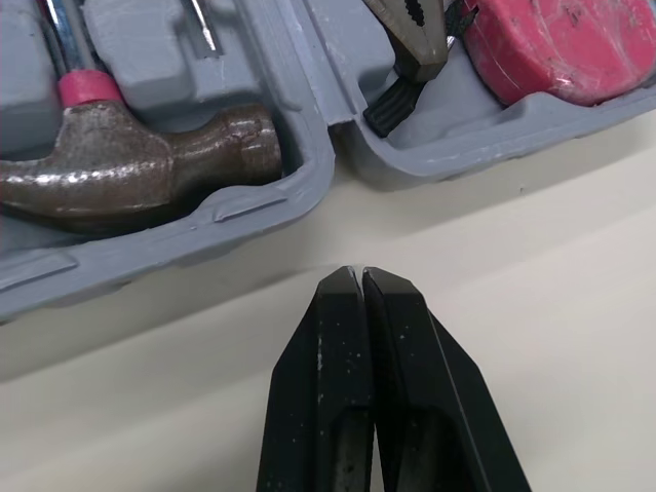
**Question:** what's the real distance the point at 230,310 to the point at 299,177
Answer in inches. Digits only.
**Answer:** 1.4

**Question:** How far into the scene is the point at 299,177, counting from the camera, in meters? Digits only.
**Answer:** 0.088

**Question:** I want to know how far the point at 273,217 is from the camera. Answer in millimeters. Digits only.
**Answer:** 84

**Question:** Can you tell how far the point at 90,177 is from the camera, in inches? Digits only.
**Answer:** 3.2

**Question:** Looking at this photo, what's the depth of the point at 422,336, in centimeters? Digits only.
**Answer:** 6.8

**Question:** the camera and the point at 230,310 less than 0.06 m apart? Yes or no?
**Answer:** No

